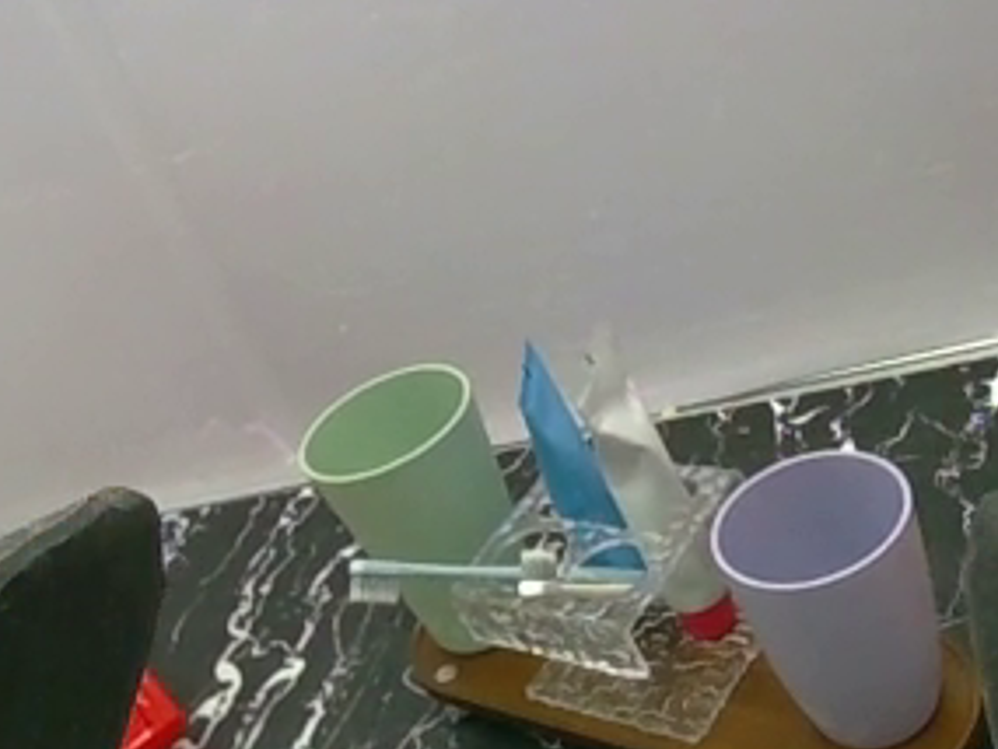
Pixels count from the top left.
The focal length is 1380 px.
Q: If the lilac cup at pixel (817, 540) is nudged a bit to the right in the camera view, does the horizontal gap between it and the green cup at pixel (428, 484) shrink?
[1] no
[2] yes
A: [1]
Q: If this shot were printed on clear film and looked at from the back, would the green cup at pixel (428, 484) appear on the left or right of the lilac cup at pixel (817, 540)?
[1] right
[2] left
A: [1]
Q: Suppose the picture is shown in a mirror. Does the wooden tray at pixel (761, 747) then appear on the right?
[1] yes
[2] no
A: [2]
